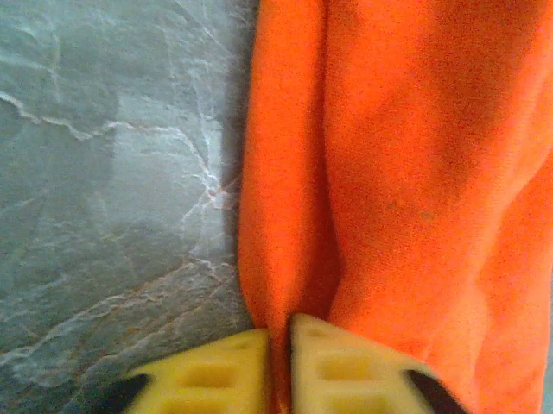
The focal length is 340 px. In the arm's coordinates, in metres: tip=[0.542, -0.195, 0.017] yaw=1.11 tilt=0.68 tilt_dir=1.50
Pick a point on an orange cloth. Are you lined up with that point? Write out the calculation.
Orange cloth: pixel (406, 172)
Where the gripper would land if lowered vertically: (276, 333)
Error right in the image: about 0.027 m
Error up in the image: about 0.044 m
Image right, in the arm's axes = (cos(yaw), sin(yaw)) = (cos(1.11), sin(1.11)) = (0.445, 0.896)
Image up, in the arm's axes = (-sin(yaw), cos(yaw)) = (-0.896, 0.445)
Move = error right * image right + error up * image up = 0.027 * (0.445, 0.896) + 0.044 * (-0.896, 0.445) = (-0.027, 0.044) m
Goal = tip + move = (0.542, -0.195) + (-0.027, 0.044) = (0.515, -0.151) m
Length of the move = sqrt((-0.027)^2 + 0.044^2) = 0.052 m
Lined up (within 0.02 m)? 0.052 >= 0.02, so no
